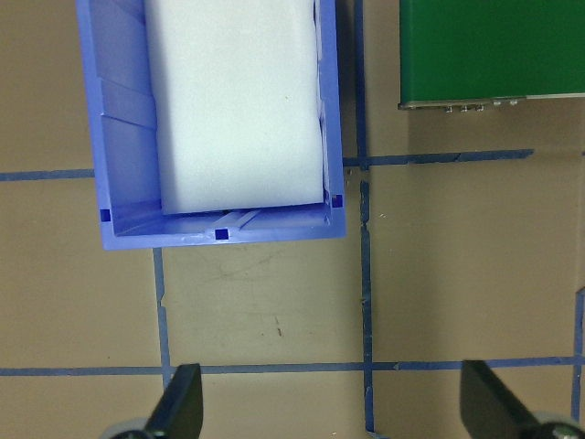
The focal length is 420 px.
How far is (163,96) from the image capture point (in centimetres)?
43.3

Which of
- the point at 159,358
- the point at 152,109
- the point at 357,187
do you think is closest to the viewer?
the point at 152,109

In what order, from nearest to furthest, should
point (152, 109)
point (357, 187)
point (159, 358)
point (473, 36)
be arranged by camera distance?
point (473, 36)
point (152, 109)
point (357, 187)
point (159, 358)

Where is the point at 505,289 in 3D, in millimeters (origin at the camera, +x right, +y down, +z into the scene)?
(234, 78, 473)

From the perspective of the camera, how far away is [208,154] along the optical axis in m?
0.438

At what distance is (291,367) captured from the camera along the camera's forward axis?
0.499 m

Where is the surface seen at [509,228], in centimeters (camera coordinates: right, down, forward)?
(23.4, 0.9, 46.4)

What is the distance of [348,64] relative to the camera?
453mm

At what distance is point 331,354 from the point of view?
494 millimetres

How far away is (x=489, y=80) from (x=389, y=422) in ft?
1.278

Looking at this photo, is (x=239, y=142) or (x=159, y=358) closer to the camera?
(x=239, y=142)

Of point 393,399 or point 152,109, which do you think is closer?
point 152,109

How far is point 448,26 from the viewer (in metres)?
0.376

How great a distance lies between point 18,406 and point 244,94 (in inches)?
18.72

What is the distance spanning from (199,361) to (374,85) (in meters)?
0.375

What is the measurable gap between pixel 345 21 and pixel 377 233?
0.230 m

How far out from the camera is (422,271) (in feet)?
1.561

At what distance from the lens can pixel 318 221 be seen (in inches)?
14.21

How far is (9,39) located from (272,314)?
42.8 cm

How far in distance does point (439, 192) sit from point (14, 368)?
55.1cm

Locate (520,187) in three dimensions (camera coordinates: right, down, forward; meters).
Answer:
(0.243, -0.035, 0.458)

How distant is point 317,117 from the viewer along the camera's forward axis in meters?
0.429

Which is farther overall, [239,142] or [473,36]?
[239,142]
